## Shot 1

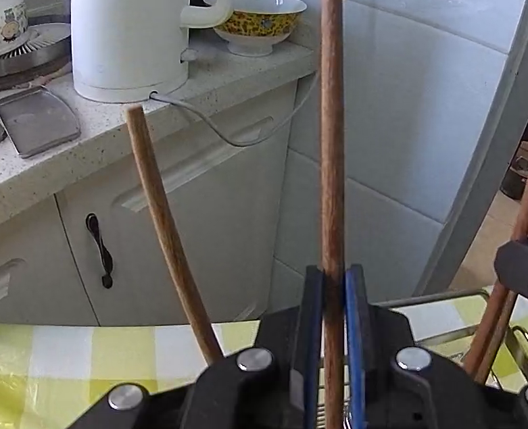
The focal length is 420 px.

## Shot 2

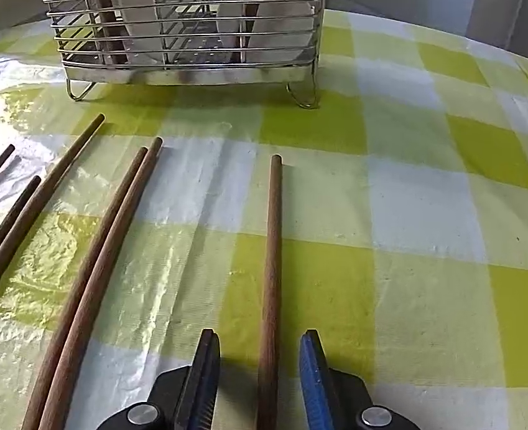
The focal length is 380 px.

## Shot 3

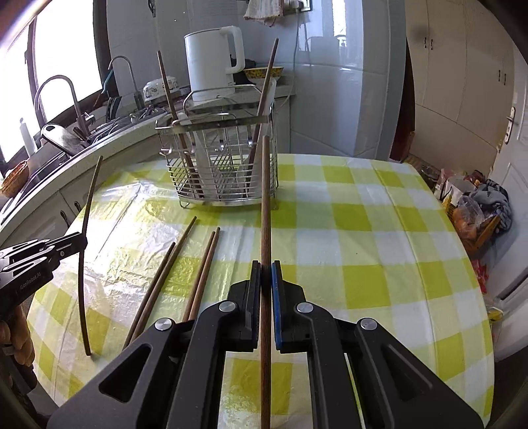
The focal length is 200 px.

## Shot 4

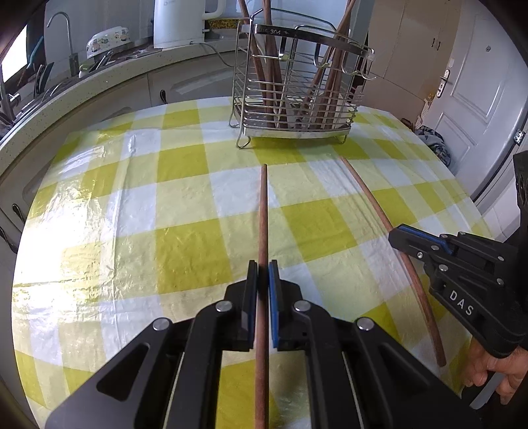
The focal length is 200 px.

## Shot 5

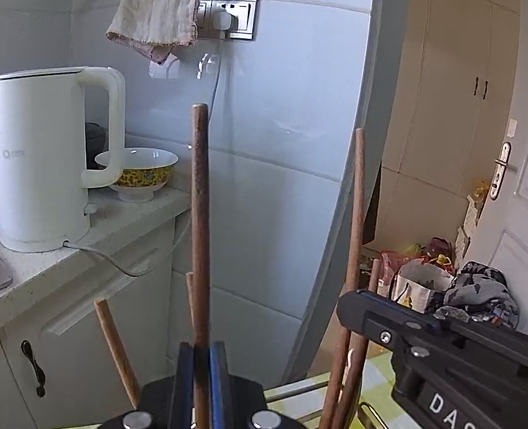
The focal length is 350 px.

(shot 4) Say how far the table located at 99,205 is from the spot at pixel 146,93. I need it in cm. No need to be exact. 38
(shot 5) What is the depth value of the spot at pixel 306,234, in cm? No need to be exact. 66
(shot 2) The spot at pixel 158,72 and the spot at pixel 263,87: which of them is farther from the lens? spot at pixel 263,87
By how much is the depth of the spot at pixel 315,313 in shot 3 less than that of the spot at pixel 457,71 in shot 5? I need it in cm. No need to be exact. 184
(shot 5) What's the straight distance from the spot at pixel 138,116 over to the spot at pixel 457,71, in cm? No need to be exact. 213
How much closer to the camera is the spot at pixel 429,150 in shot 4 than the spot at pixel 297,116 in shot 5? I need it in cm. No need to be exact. 23
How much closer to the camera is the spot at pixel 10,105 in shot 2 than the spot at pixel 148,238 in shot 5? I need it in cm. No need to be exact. 41
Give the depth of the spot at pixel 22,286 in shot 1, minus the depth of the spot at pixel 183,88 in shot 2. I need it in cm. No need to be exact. 20
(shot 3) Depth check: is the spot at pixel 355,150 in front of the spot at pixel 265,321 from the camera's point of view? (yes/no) No
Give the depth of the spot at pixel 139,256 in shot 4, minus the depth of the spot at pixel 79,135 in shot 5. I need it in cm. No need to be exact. -28
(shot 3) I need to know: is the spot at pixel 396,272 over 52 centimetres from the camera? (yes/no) No
